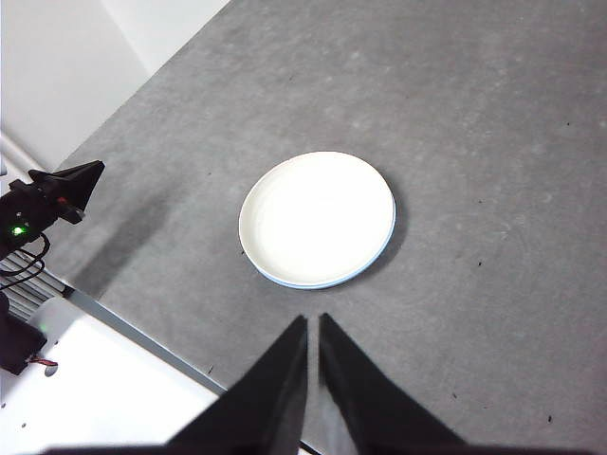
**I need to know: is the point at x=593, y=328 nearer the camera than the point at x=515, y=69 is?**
yes

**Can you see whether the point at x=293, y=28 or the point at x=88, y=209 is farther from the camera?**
the point at x=293, y=28

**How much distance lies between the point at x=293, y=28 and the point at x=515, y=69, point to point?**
approx. 43.4 centimeters

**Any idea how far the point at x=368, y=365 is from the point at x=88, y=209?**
approx. 73.4 centimeters

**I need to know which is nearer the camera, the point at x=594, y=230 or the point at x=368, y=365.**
the point at x=368, y=365

